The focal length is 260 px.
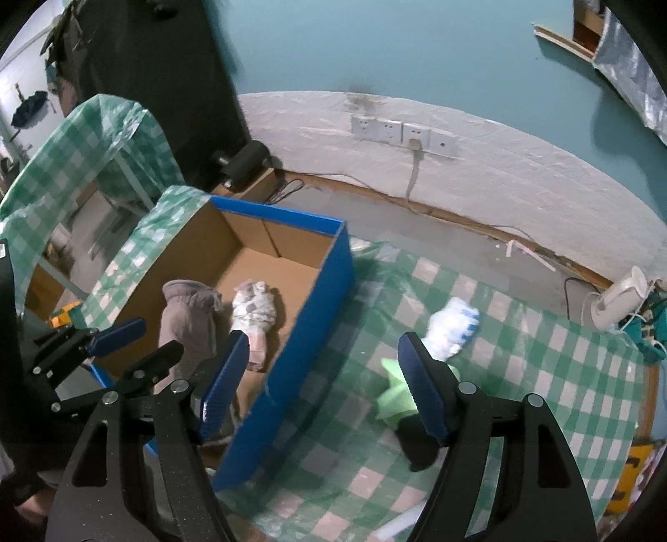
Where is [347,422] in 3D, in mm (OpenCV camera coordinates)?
(27, 166, 246)

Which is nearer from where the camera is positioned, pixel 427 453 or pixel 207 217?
pixel 427 453

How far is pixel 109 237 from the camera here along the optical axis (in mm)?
1157

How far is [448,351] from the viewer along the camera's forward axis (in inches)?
9.88

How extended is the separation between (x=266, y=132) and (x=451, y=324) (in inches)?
39.64

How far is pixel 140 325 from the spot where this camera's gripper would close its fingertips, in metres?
0.150

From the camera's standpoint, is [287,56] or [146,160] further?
[287,56]

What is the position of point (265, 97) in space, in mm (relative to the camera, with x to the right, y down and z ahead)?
(-212, -645, 789)

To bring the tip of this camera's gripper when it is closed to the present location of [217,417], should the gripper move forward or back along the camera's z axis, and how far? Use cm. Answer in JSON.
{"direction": "back", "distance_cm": 5.7}

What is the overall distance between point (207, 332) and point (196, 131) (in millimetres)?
814

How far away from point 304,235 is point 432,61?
0.588 meters

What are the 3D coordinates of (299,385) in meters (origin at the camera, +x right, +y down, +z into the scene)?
(-0.026, 0.129, 0.269)

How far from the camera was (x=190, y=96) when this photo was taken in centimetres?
66.1

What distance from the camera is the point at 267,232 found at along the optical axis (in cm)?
35.5

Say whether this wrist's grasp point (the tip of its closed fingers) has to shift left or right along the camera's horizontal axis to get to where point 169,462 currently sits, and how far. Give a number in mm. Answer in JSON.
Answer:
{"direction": "left", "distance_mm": 39}

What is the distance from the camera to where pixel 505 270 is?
2.319 feet

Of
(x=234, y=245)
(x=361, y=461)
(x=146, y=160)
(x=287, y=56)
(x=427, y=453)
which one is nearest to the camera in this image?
(x=427, y=453)

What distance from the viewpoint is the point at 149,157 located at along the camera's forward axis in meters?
0.525

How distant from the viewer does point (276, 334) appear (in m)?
0.326

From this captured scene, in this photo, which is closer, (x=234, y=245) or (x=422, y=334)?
(x=422, y=334)

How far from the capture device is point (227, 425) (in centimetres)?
24.7

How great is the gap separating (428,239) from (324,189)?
46.3 cm

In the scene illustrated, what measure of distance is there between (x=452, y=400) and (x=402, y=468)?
0.238 m

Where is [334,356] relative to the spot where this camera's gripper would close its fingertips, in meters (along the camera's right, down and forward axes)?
(0.013, 0.065, 0.163)

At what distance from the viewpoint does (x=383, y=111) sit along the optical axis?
2.145 feet

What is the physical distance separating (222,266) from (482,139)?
72.7cm

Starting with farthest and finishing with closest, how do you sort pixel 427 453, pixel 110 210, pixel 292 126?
pixel 110 210 → pixel 292 126 → pixel 427 453
